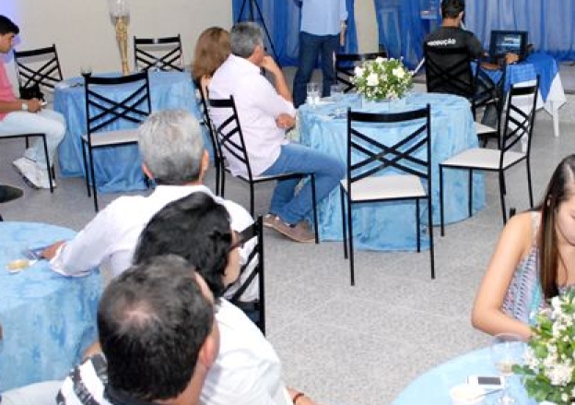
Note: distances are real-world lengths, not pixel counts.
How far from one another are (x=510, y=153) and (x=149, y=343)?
172 inches

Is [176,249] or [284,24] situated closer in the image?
[176,249]

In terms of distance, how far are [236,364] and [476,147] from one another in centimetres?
404

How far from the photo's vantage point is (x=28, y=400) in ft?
9.41

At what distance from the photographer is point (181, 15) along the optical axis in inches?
469

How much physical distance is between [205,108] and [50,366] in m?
3.32

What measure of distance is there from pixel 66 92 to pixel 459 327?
386 centimetres

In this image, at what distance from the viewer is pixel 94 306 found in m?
3.46

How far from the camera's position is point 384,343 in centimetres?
437

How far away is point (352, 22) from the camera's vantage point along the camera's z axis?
11525 mm

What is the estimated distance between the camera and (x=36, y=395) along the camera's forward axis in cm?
291

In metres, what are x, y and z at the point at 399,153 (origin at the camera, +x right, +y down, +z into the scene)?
(0.61, -0.27, 5.26)

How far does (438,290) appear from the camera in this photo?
195 inches

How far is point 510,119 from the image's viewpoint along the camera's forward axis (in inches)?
221

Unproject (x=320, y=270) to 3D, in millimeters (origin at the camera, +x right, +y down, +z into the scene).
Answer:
(182, 375, 5361)

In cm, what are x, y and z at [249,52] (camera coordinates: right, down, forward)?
(-23, -91, 586)

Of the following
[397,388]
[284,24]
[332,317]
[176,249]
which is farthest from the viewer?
[284,24]

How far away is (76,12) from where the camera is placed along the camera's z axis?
418 inches

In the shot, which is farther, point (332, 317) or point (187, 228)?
point (332, 317)

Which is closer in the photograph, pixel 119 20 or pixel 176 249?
pixel 176 249

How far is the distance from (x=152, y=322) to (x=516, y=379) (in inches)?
40.6

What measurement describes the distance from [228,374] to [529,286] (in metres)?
1.14

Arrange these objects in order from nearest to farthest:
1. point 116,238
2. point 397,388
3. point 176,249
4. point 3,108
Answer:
point 176,249 → point 116,238 → point 397,388 → point 3,108
